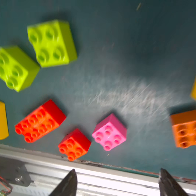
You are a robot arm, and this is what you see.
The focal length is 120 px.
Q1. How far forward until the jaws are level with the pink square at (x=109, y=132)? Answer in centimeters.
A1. 6.2cm

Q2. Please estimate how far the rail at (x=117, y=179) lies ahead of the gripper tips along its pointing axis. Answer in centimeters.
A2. 8.4cm

